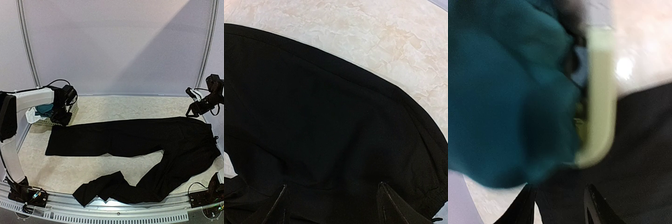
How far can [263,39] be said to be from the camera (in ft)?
0.898

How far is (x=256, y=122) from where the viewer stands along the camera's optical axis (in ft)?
0.855

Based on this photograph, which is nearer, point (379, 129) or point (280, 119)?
point (379, 129)

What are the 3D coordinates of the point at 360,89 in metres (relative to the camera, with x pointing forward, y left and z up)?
(0.242, -0.038, 0.035)

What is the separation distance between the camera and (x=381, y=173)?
8.77 inches

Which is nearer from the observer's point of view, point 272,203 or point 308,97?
point 272,203

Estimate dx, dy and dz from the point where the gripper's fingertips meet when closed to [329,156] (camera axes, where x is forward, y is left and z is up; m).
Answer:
(0.144, 0.009, -0.016)

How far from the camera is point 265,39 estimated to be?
0.273 meters

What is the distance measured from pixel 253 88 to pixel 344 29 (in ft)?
0.656

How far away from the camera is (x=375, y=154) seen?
0.228 metres

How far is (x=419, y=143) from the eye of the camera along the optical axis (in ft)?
0.717

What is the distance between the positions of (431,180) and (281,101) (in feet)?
0.915

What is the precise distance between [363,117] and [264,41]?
0.781 ft

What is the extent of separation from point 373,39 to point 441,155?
0.227 meters

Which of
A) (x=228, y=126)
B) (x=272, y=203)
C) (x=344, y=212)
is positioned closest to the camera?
(x=272, y=203)

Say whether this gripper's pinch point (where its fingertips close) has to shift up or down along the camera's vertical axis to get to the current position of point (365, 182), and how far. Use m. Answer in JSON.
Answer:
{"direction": "down", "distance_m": 0.055}

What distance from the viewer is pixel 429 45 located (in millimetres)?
245

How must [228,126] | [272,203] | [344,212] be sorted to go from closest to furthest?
[272,203] < [344,212] < [228,126]

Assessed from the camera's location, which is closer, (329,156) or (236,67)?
(329,156)

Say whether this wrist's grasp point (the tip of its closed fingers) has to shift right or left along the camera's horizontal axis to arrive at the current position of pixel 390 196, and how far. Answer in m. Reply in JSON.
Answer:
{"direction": "right", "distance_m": 0.031}

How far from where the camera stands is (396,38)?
0.253m

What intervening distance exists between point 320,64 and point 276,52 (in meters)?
0.091

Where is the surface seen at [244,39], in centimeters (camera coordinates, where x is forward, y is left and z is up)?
(28.1, 19.6, 15.6)

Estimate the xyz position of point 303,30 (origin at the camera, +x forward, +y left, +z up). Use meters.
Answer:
(0.272, 0.061, 0.155)

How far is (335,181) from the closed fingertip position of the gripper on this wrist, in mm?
149

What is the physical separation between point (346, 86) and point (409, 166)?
6.25 inches

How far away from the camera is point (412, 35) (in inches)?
9.85
